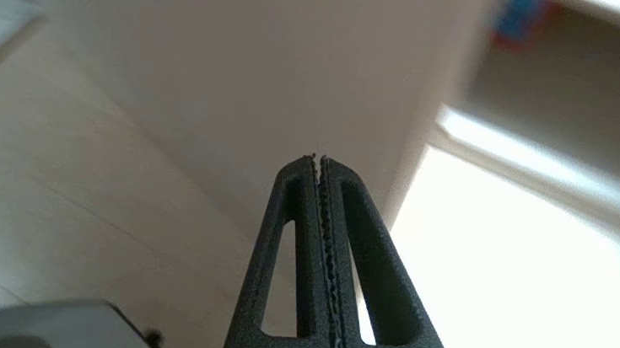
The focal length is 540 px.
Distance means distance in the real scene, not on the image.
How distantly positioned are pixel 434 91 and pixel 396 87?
0.028 metres

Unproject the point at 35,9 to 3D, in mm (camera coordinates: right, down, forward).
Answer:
(-654, -393, 1260)

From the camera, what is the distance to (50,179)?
3.383ft

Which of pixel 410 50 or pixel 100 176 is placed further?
pixel 100 176

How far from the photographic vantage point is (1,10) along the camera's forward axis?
49.95 inches

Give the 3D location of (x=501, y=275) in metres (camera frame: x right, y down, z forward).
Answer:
(0.327, 0.177, 0.949)

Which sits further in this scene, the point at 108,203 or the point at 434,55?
the point at 108,203

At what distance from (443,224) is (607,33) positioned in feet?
1.692

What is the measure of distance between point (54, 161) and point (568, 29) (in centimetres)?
106.8

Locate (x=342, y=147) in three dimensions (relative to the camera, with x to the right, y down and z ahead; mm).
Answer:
(31, -25, 539)

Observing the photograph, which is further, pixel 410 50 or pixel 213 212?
pixel 213 212

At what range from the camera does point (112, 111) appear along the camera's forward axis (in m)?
1.118

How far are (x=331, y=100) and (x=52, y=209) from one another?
0.721m

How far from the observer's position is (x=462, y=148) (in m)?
1.051

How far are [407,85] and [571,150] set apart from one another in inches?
28.05

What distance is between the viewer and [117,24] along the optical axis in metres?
0.825

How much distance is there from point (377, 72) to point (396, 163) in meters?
0.103

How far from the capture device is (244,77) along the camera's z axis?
1.985 ft

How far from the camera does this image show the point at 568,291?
3.075ft

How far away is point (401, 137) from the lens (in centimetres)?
47.2

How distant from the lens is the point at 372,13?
1.302 ft

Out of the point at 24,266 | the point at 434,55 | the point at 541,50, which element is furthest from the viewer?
the point at 541,50

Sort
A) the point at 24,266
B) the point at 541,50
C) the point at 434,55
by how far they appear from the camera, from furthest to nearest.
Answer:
1. the point at 541,50
2. the point at 24,266
3. the point at 434,55
